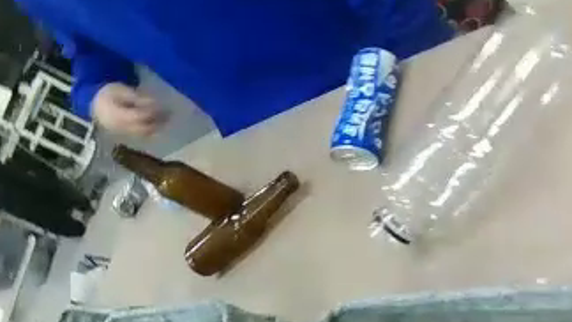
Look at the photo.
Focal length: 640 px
I'm about to grab the blue can near x=375, y=76. How wide is it, in millimeters? A rough figure will do. Number only.

50

